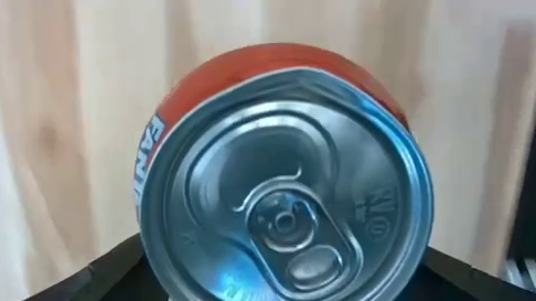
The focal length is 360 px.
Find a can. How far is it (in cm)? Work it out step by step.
Pixel: (285, 196)
Edges: (147, 254), (410, 135)
Span in pixels = sqrt((410 - 147)^2 + (254 - 135)^2) = 289 px
Physical span ≈ 5.7 cm
Depth = focal length * physical span / span in pixels = 360 * 5.7 / 289 = 7.1 cm
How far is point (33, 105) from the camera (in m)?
0.179
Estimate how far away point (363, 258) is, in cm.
7.2
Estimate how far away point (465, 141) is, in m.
0.184
